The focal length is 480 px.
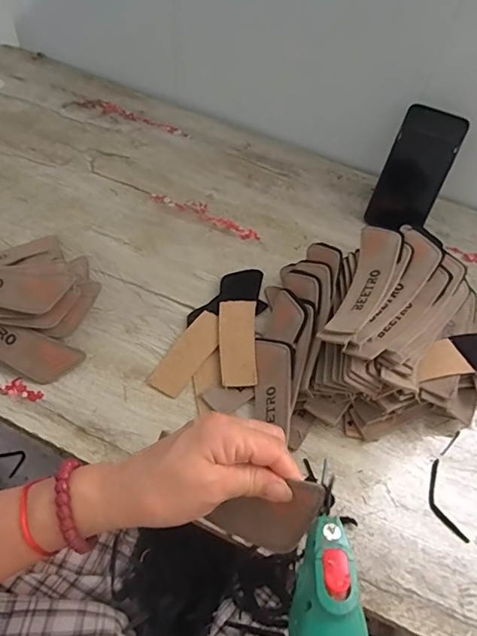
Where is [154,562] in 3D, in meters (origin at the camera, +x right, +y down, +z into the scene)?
(-0.082, 0.239, 0.470)

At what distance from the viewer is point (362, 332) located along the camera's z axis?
18.55 inches

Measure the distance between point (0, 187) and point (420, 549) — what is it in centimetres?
70.0

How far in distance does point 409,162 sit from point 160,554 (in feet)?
1.939

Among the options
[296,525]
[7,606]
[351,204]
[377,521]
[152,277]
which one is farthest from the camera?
[351,204]

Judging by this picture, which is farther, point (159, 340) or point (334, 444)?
point (159, 340)

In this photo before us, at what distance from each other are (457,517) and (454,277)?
9.61 inches

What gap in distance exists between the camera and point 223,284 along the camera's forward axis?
1.991 ft

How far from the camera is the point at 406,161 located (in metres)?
0.681

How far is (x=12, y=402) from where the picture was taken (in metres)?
0.496

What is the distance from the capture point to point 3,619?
393mm

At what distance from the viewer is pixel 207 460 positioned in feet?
0.949

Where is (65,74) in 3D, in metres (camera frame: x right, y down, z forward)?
(-0.326, -0.458, 0.908)

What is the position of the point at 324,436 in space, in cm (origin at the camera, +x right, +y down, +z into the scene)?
(9.0, 12.4, 50.4)

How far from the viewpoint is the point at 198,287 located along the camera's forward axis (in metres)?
0.606

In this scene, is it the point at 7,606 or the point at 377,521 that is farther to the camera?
the point at 377,521

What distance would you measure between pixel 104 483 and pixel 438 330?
370 millimetres

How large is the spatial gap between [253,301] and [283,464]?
0.308m

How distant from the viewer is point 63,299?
524 mm

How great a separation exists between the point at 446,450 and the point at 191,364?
0.941ft

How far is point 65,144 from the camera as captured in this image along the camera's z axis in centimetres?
77.1

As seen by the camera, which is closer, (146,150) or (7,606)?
(7,606)

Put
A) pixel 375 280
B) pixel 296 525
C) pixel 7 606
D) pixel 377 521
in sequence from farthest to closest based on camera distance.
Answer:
pixel 375 280 → pixel 377 521 → pixel 7 606 → pixel 296 525
